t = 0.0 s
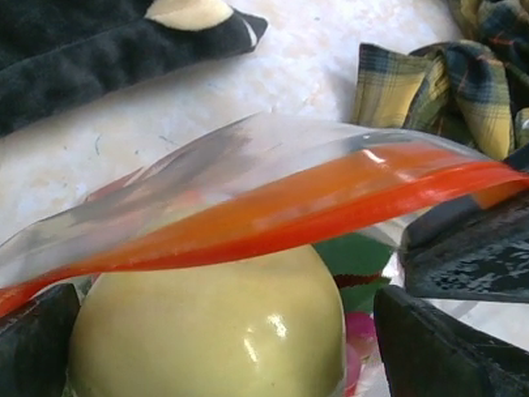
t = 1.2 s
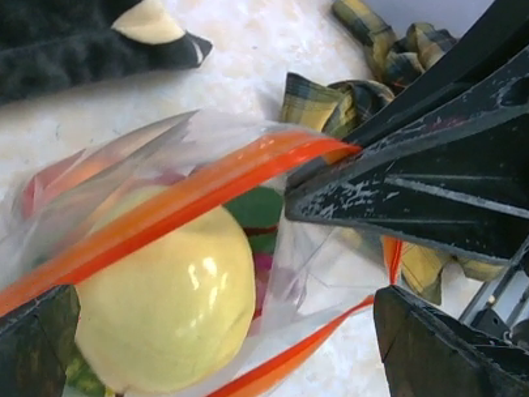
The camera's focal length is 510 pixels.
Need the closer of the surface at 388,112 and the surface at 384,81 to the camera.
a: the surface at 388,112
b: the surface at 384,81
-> a: the surface at 388,112
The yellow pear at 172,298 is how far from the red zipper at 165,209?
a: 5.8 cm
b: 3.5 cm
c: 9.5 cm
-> b: 3.5 cm
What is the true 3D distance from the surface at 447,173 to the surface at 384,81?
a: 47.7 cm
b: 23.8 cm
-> a: 47.7 cm
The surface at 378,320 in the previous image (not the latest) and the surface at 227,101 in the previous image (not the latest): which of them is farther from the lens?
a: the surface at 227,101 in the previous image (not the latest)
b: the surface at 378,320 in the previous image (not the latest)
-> a: the surface at 227,101 in the previous image (not the latest)
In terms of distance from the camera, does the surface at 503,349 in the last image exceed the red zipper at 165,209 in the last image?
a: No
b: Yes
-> a: No
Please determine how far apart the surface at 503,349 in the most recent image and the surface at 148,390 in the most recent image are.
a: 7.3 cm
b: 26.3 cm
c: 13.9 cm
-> c: 13.9 cm
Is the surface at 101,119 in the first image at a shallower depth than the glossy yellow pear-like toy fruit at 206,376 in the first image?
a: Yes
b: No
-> b: No
